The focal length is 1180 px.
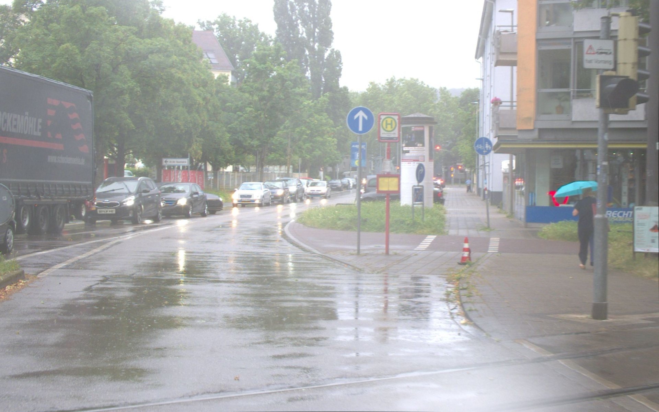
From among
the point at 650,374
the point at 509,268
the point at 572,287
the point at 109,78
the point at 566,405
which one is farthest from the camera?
the point at 109,78

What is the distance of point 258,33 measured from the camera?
24844mm

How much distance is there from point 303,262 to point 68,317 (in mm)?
12405

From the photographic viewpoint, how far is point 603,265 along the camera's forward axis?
69.2 ft

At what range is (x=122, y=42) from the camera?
1874 inches

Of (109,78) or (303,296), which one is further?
(109,78)

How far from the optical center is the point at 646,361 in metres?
10.6

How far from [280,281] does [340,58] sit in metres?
4.86

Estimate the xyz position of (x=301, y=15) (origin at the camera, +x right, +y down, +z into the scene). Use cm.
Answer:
(-53, -388, 2473)

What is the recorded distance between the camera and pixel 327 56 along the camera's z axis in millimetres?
24894

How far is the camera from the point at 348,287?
2491 centimetres

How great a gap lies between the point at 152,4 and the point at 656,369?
67471 mm

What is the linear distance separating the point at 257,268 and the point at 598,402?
1658cm

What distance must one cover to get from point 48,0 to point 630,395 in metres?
63.3

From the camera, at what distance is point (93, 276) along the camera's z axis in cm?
1784

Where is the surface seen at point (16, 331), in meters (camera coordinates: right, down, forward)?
(-3.15, 1.30, 11.91)

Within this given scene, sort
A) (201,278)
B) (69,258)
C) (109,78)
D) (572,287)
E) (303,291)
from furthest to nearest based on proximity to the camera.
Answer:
(201,278) → (109,78) → (303,291) → (69,258) → (572,287)

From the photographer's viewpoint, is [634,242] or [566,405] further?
[634,242]

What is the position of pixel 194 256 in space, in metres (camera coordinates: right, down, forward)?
(-7.48, 3.04, 65.98)

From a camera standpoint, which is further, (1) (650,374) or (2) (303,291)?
(2) (303,291)

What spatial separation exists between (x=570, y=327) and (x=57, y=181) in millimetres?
20453

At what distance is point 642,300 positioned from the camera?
16.2m

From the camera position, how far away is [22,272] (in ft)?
55.6
